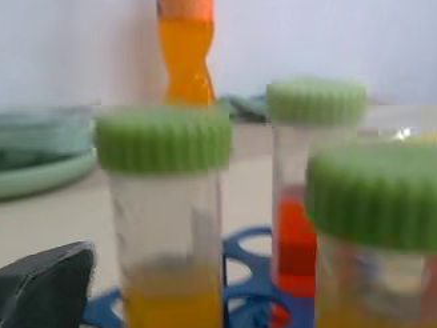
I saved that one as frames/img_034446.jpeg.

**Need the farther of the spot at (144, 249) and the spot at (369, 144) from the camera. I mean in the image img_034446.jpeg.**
The spot at (144, 249).

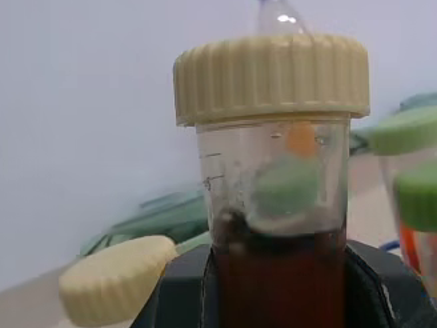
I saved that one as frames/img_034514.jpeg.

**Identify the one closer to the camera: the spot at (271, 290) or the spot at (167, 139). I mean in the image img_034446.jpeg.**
The spot at (167, 139).

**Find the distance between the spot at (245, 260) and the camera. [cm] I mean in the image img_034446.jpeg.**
21.5 centimetres.

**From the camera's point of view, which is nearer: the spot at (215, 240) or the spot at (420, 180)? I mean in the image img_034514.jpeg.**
The spot at (215, 240).

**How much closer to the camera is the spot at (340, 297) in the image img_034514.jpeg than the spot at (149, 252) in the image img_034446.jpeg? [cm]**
4.8 centimetres.

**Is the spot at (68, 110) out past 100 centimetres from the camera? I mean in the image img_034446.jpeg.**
No.

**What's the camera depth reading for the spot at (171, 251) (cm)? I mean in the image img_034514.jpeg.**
14.9 centimetres.

